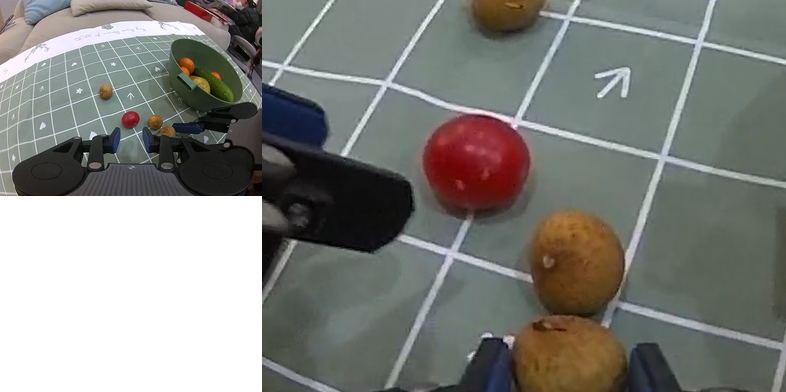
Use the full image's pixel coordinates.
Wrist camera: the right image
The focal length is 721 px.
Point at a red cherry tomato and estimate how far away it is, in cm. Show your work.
Location: (475, 163)
Edge pixels: (421, 165), (531, 165)
Apparent size = 531 - 421 = 110 px
Physical size ≈ 3.1 cm
Distance = focal length * physical size / apparent size = 721 * 3.1 / 110 = 20.3 cm
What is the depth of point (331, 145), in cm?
22.3
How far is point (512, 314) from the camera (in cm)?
18.8
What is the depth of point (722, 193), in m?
0.206
